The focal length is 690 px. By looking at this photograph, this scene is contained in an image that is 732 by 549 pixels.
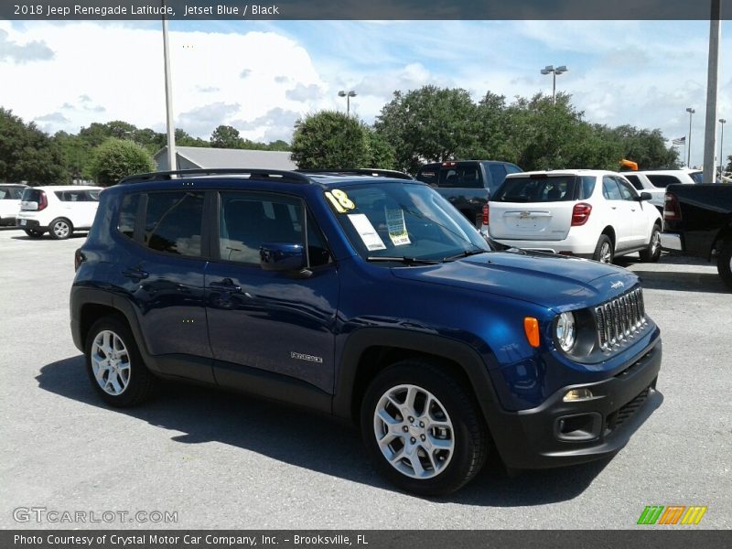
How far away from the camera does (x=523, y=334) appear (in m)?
3.52

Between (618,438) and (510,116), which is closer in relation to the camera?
(618,438)

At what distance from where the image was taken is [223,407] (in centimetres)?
556

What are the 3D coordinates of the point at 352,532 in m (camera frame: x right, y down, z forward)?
(-0.07, 1.31, 3.49)

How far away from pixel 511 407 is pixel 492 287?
65 cm

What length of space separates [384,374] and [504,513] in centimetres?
98

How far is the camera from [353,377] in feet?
13.2

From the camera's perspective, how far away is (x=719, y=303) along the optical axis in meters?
9.25

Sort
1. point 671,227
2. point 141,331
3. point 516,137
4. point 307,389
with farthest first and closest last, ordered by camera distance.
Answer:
point 516,137 > point 671,227 > point 141,331 > point 307,389

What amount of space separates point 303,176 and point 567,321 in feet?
6.48

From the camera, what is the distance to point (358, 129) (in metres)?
25.3

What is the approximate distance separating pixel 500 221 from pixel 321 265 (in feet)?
23.9

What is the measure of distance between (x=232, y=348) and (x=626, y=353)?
2.49m

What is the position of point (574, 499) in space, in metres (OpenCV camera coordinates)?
(1.16, 1.25, 3.81)

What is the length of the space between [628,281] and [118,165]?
30.0m

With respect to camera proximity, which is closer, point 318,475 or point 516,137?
point 318,475

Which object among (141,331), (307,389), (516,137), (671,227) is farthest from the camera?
(516,137)

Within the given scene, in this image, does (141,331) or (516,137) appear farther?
(516,137)

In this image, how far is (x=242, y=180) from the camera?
4.84 metres

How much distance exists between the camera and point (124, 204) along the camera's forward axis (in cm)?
557

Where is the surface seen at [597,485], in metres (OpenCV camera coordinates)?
(1.34, 1.22, 3.97)

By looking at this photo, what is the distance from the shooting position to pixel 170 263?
16.5 ft

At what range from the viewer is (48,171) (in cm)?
5328
